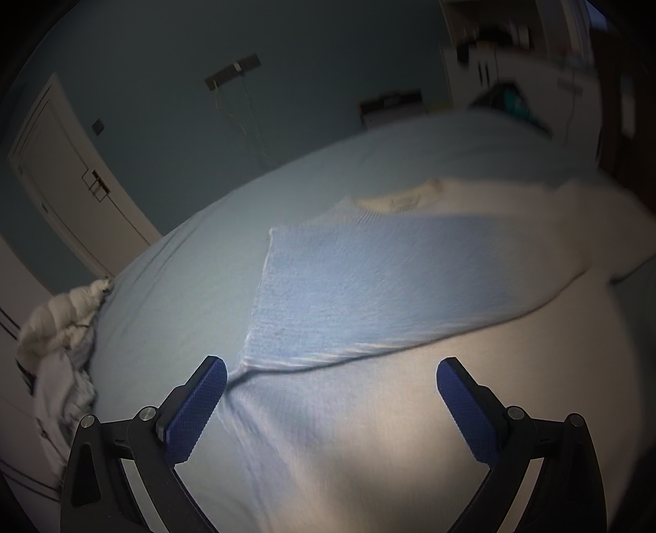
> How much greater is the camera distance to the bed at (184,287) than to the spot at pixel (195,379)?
Something like 38.0 centimeters.
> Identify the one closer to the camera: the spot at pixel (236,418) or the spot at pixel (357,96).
Should be the spot at pixel (236,418).
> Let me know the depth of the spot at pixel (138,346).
Around 40.8 centimeters.
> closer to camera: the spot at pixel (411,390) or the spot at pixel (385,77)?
The spot at pixel (411,390) is in front.
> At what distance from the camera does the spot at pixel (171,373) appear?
The depth is 34.2 centimeters.
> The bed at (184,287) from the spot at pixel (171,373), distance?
~19.1 centimeters
